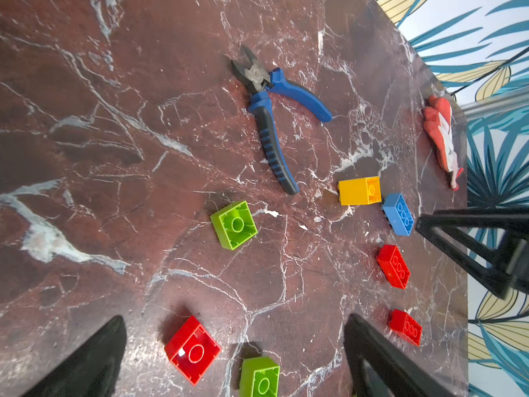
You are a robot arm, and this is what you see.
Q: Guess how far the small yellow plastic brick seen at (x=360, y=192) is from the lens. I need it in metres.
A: 0.293m
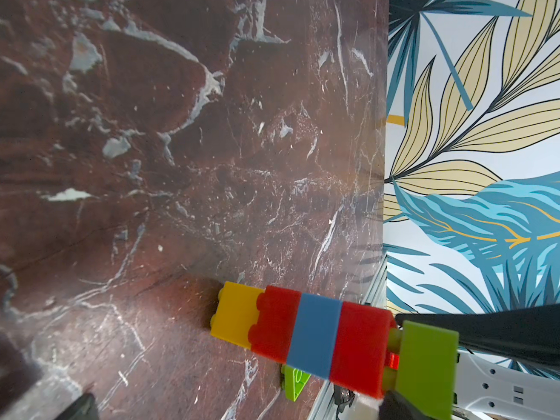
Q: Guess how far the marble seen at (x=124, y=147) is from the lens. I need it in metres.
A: 0.124m
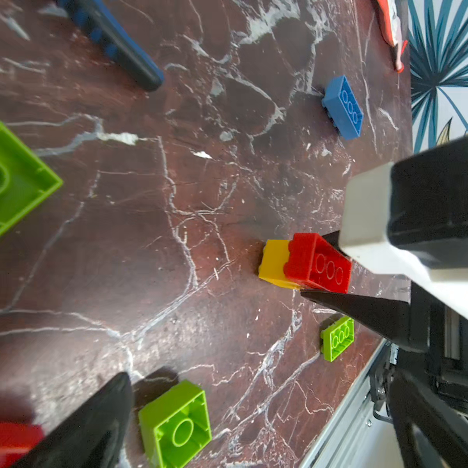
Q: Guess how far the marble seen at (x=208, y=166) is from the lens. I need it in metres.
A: 0.186m
